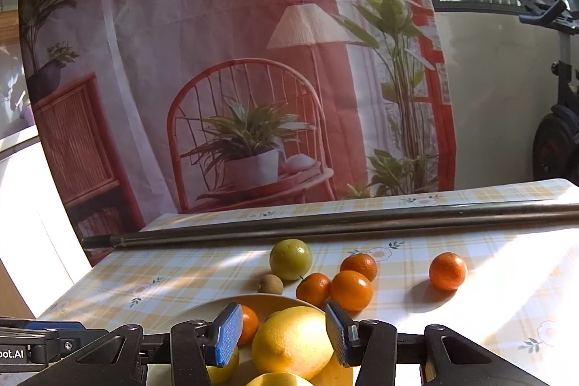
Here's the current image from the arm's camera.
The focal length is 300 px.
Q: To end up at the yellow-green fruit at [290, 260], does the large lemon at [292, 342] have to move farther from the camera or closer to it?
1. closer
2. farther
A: 2.
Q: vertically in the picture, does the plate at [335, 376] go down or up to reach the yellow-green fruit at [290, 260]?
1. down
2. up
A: 2.
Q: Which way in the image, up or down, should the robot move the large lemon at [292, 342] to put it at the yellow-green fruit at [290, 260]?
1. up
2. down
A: 1.
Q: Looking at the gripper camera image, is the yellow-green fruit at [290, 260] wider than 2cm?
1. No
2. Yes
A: 2.
